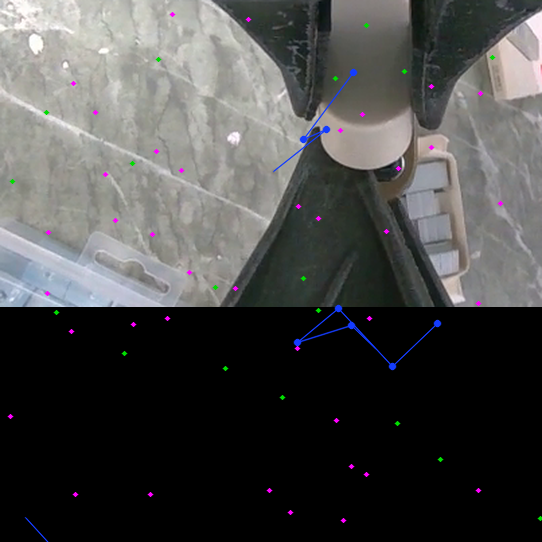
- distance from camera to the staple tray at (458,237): 27.3 cm
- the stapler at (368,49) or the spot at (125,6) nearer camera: the stapler at (368,49)
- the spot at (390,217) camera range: 13.4 cm
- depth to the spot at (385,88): 12.5 cm
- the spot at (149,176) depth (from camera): 27.1 cm
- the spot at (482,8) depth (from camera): 7.6 cm
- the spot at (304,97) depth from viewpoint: 12.1 cm
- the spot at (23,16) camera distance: 26.7 cm
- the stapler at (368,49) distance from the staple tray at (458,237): 17.5 cm
